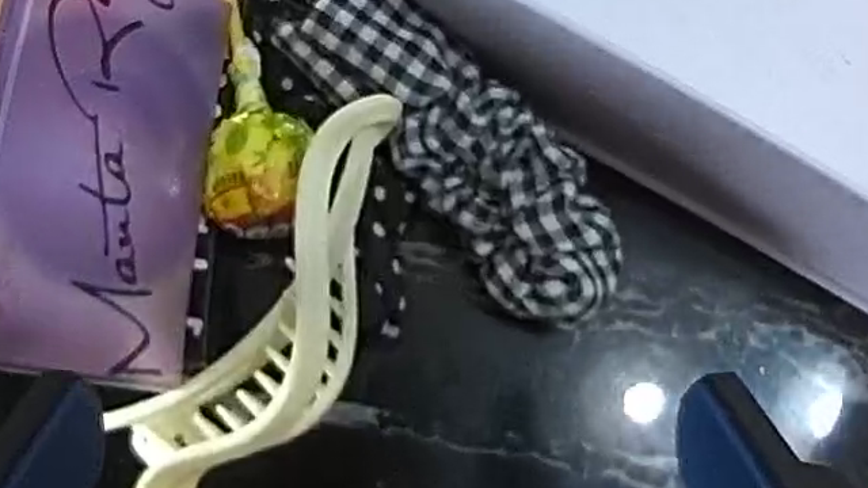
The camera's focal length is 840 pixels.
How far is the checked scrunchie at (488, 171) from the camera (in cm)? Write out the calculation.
Real span ≈ 3.1 cm
Edge pixels: (412, 187), (520, 96)
Span in pixels = sqrt((520 - 412)^2 + (187 - 96)^2) = 141 px
Depth = focal length * real span / span in pixels = 840 * 3.1 / 141 = 18.5 cm
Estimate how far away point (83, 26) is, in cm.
15.9
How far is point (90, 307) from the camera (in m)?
0.152
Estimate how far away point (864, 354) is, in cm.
18.3
